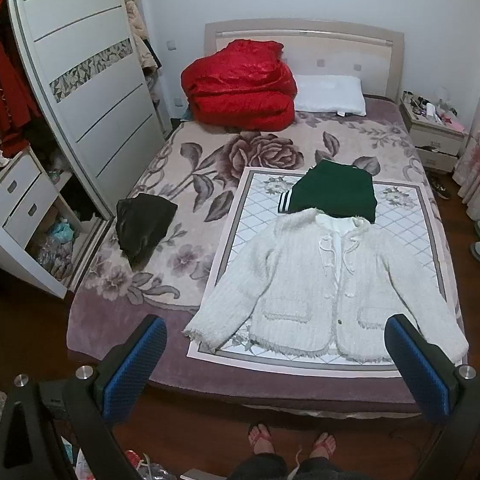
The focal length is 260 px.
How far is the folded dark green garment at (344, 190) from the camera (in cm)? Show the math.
Physical size ≈ 34.7 cm
Edge pixels: (294, 185), (374, 194)
Apparent size = √((374 − 294)² + (194 − 185)²) = 81 px
Distance = focal length × physical size / apparent size = 260 × 34.7 / 81 = 111.4 cm
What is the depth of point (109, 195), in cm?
162.2
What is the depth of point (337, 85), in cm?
161.5
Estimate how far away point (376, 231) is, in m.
1.019
